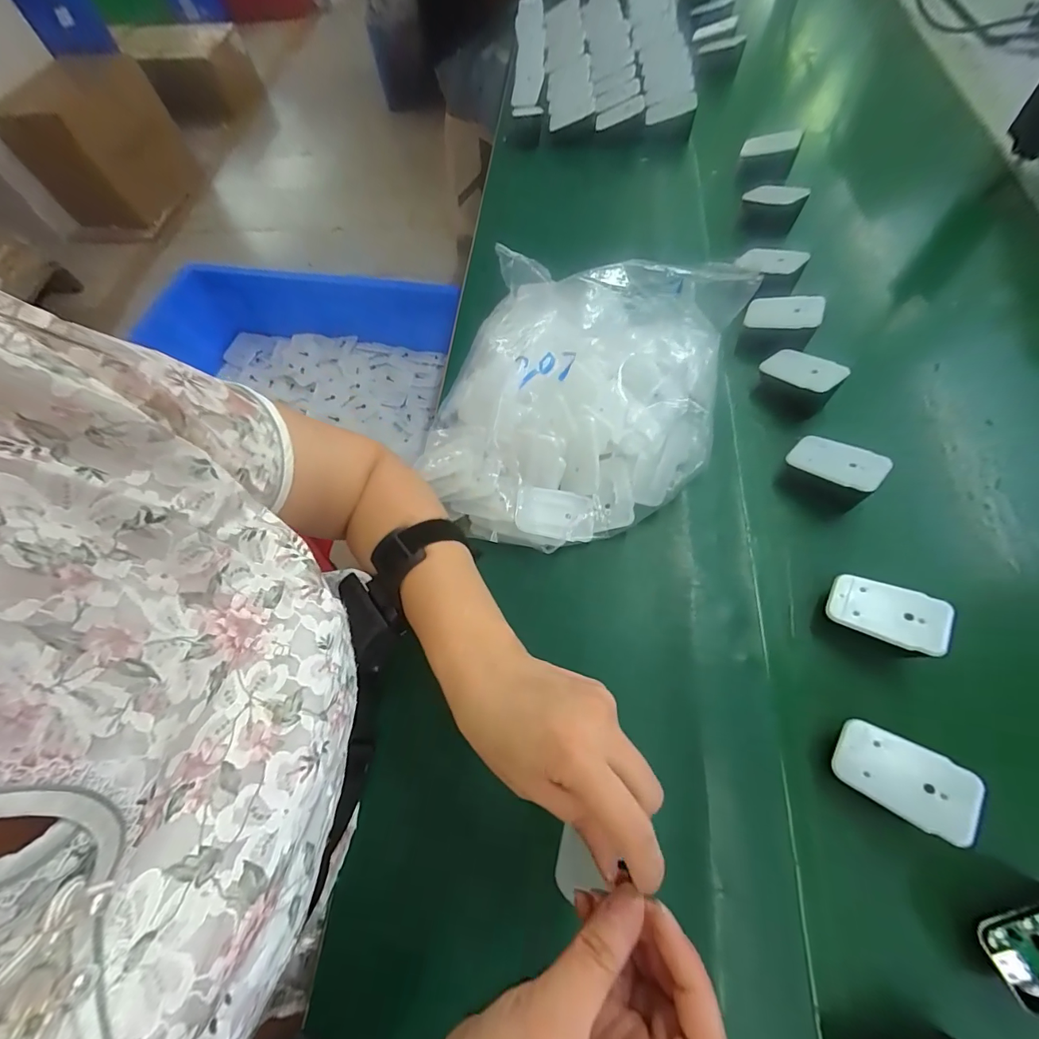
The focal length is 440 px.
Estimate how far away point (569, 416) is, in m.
0.325
